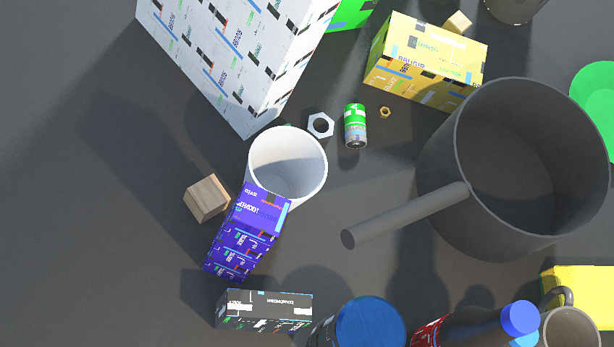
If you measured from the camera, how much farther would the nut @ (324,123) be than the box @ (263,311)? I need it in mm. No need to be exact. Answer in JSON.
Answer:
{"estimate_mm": 172}
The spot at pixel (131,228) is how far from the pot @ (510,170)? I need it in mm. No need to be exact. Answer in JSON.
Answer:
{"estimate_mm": 484}
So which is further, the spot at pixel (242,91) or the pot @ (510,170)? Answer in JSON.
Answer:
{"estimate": "pot @ (510,170)"}
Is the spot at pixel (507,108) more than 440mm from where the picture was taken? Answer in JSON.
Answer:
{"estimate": true}
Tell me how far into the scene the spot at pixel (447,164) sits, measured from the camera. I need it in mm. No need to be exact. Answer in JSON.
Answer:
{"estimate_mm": 888}
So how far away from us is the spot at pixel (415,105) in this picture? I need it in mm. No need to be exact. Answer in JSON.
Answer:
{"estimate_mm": 1019}
